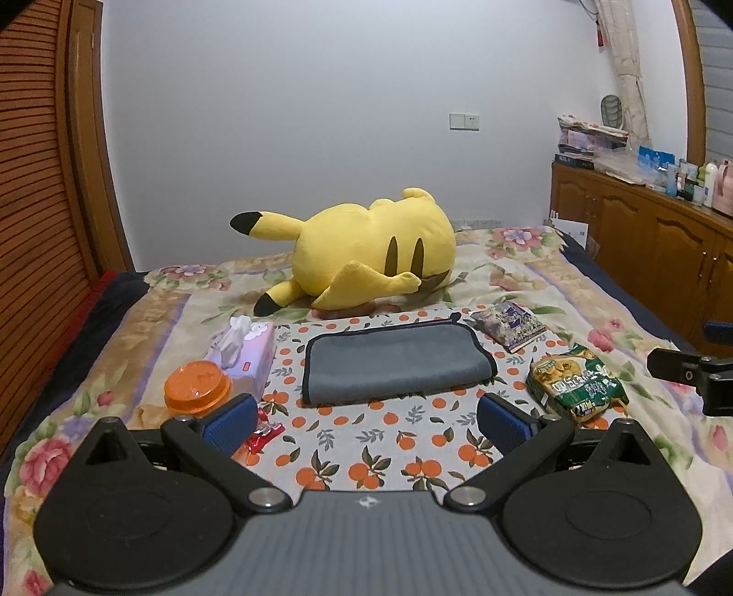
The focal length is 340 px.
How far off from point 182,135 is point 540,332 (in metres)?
1.85

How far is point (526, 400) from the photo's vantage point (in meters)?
0.47

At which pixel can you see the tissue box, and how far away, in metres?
(245, 353), 0.516 metres

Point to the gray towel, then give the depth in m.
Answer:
[395, 362], 0.554 m

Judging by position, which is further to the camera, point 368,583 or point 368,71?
point 368,71

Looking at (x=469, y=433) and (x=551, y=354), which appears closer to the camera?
(x=469, y=433)

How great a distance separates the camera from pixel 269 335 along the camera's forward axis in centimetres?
57.9

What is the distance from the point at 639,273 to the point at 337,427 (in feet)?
4.96

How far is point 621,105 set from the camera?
1.27 metres

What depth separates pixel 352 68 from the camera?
138.1 cm

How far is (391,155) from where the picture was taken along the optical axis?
1.65 metres

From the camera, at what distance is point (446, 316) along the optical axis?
27.80 inches

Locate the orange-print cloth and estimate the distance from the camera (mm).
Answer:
(367,440), 435 mm

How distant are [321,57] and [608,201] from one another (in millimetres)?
1607

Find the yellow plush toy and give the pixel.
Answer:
(367,257)

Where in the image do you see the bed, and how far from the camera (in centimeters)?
(550, 284), 84.1 centimeters

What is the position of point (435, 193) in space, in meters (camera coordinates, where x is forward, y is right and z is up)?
(1.771, 0.360, 0.686)

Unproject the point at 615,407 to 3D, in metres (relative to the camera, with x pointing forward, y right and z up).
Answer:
(0.429, 0.394, -0.144)

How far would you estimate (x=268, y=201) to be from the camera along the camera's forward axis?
1689 mm

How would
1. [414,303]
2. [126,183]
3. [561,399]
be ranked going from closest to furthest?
[561,399], [414,303], [126,183]

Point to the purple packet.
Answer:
(509, 323)

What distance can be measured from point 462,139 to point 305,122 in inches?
33.15

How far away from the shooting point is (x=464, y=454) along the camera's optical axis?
15.85 inches
